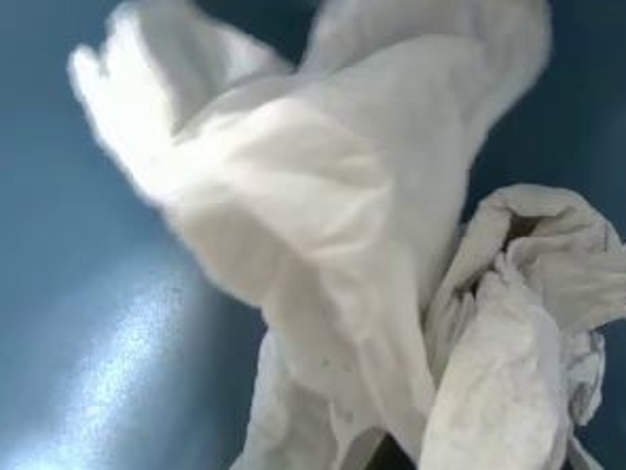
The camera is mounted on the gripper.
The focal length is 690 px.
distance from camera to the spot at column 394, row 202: 8.1 centimeters.
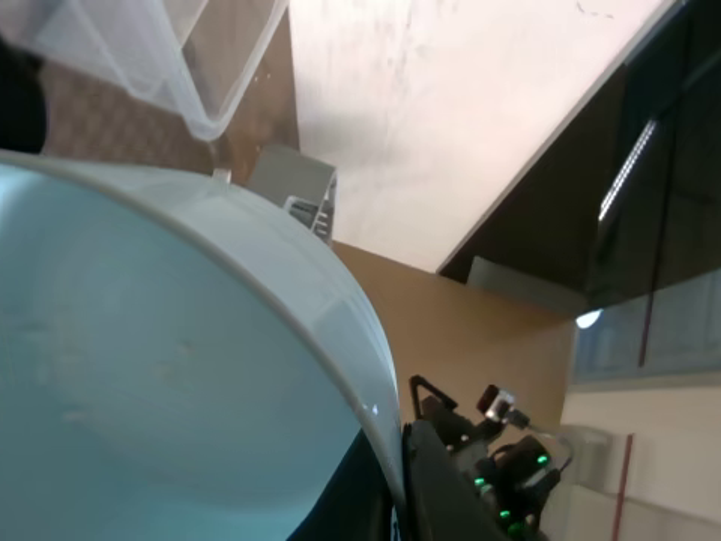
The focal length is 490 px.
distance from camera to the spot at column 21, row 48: 22.7 centimeters.
